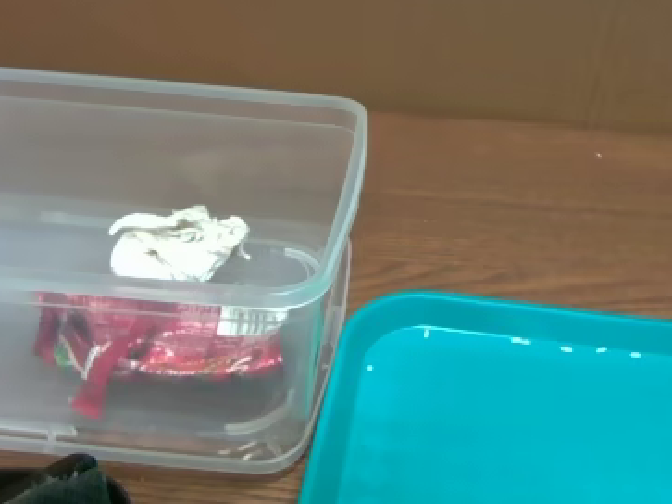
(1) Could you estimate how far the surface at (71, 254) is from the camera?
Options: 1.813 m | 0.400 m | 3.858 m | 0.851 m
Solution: 0.400 m
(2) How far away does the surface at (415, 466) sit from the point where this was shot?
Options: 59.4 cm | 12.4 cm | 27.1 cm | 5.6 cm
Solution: 27.1 cm
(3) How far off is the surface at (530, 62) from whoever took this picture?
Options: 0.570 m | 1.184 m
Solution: 0.570 m
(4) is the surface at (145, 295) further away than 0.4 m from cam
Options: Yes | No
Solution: No
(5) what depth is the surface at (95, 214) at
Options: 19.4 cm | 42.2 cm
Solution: 42.2 cm
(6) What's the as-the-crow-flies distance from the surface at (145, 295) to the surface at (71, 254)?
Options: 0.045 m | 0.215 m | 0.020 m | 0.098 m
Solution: 0.215 m
